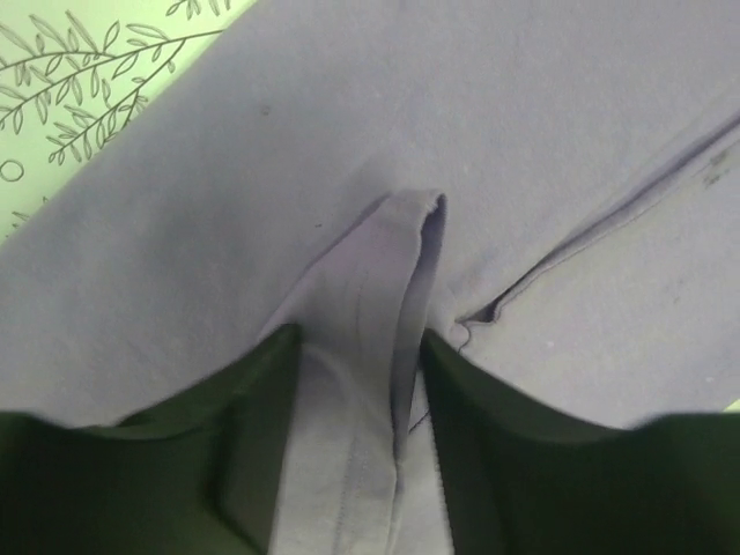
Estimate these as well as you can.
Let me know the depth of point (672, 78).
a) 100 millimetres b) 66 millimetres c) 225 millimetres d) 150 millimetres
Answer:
d
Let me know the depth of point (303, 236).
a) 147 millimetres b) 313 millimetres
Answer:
a
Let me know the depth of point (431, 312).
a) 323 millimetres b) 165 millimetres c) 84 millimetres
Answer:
b
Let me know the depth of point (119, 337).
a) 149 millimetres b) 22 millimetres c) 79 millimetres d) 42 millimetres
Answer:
a
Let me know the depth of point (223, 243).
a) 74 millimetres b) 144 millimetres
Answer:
b
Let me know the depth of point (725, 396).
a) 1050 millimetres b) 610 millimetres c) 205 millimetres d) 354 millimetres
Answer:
c
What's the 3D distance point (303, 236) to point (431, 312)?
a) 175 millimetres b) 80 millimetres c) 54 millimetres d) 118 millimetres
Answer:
c
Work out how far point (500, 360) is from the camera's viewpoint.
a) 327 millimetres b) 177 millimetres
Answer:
b
